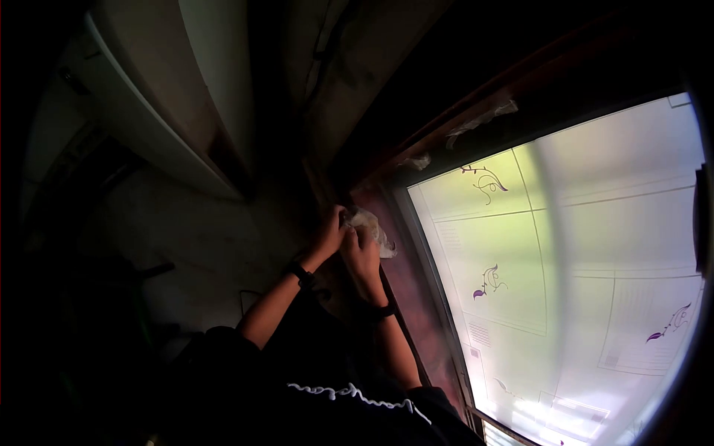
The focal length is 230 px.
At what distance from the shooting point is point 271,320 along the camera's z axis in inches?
14.52

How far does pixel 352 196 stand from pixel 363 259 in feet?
0.58

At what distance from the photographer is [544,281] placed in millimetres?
260

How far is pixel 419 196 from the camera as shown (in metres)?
0.50

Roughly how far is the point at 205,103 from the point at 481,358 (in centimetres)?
91.8

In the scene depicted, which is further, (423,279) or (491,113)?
(423,279)

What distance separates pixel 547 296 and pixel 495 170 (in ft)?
0.72

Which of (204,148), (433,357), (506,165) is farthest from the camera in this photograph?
(433,357)

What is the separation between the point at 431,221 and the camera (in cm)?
49.3

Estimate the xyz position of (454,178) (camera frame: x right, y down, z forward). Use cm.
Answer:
(16.8, -7.7, 38.2)

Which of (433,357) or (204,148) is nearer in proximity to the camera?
(204,148)

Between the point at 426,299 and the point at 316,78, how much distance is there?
593 millimetres

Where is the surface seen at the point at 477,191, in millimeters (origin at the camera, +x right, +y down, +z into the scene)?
(192, -50, 341)

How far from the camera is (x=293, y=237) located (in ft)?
4.49

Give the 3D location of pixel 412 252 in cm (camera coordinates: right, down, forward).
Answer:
(13.3, 8.2, 58.7)

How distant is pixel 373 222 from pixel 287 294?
24.9cm

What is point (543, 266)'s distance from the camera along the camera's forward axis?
25.9 cm

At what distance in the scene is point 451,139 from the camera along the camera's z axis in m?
0.32

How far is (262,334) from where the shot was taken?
13.60 inches

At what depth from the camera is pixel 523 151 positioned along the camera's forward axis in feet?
0.80

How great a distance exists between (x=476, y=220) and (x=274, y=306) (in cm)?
39.7

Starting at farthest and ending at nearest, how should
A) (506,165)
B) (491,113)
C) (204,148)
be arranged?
1. (204,148)
2. (506,165)
3. (491,113)

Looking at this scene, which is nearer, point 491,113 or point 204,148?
point 491,113
